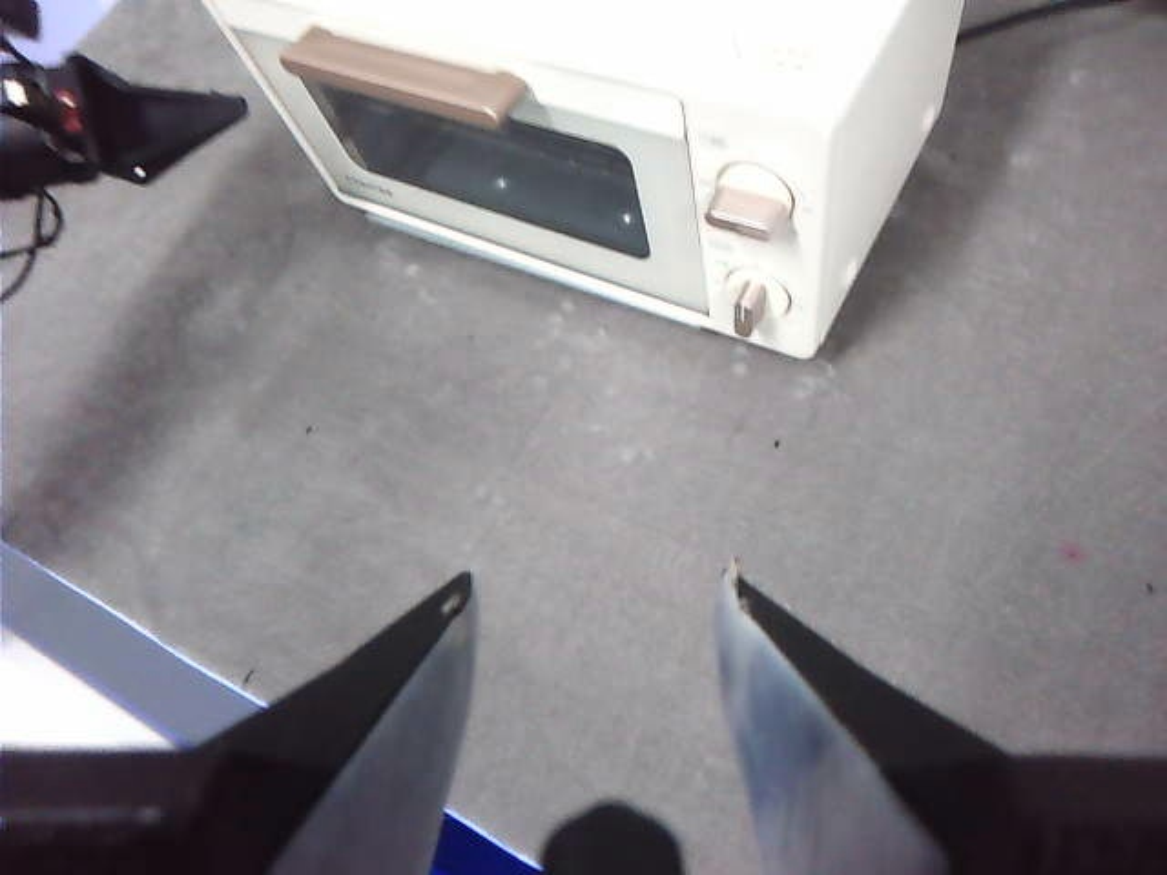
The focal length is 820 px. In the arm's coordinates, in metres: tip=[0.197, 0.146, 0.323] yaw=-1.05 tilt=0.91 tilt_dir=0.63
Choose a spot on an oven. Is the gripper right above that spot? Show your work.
Oven: at (602, 128)
Where the gripper would land: (685, 814)
Offset right in the image ~ -0.017 m
Offset up in the image ~ 0.274 m
Image right, in the arm's axes = (cos(yaw), sin(yaw)) = (cos(-1.05), sin(-1.05)) = (0.498, -0.867)
Image up, in the arm's axes = (-sin(yaw), cos(yaw)) = (0.867, 0.498)
Move = offset right * image right + offset up * image up = -0.017 * (0.498, -0.867) + 0.274 * (0.867, 0.498) = (0.229, 0.151) m
New position = tip + move = (0.197, 0.146) + (0.229, 0.151) = (0.426, 0.297) m
Length of the move = sqrt(0.229**2 + 0.151**2) = 0.274 m
Lined up (within 0.02 m)? 0.274 >= 0.02, so no
